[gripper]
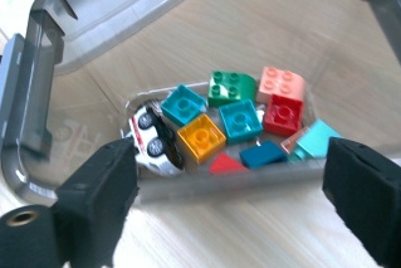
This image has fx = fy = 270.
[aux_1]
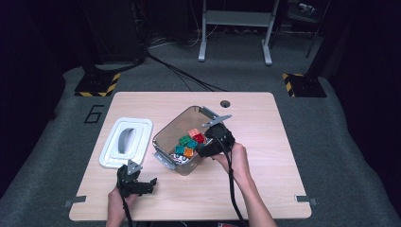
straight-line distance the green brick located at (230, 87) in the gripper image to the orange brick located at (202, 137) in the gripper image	59 millimeters
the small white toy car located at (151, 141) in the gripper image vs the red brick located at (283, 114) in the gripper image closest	the small white toy car
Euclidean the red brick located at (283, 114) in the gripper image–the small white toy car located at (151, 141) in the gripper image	126 millimeters
